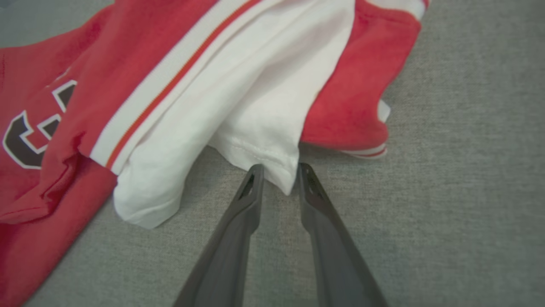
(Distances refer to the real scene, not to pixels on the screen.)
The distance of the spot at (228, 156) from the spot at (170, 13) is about seventy-five millimetres.
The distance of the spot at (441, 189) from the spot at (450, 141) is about twenty-three millimetres.
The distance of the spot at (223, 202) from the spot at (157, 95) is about sixty-five millimetres.
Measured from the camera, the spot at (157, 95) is one hundred five millimetres away.
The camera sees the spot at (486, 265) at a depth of eighty-three millimetres.
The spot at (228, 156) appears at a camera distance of one hundred eleven millimetres.
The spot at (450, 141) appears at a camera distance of ninety-six millimetres.
